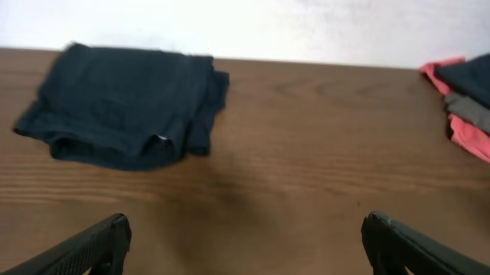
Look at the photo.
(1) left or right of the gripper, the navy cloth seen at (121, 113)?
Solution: Should be left.
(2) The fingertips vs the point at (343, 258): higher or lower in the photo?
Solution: The fingertips are higher in the photo.
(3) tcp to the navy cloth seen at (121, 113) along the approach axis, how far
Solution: 30.4 centimetres or so.
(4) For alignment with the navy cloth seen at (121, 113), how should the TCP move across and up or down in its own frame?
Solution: The gripper should go 20.3 centimetres to the left and 6.8 centimetres down.
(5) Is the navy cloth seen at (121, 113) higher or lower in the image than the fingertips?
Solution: In the image, the navy cloth seen at (121, 113) appears higher than the fingertips.
